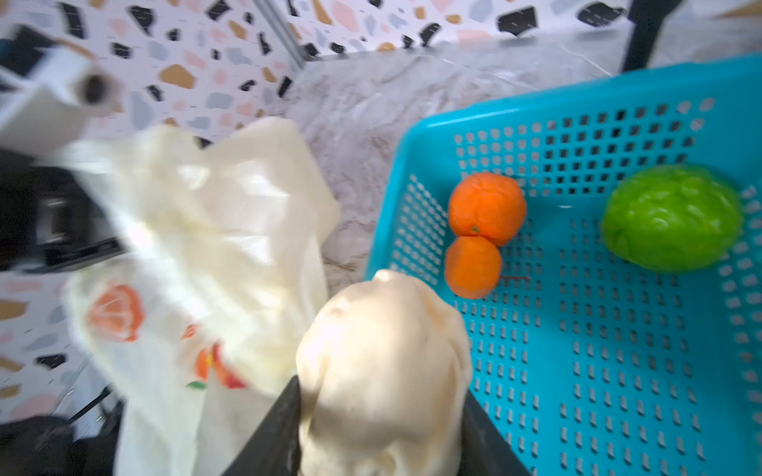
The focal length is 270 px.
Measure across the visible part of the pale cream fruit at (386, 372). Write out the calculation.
Physical size ≈ 5.2 cm
Opposite edges: (297, 372), (472, 372)
Size in pixels = 472 - 297 = 175 px
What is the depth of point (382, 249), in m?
0.215
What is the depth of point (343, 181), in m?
0.424
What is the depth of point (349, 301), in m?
0.083
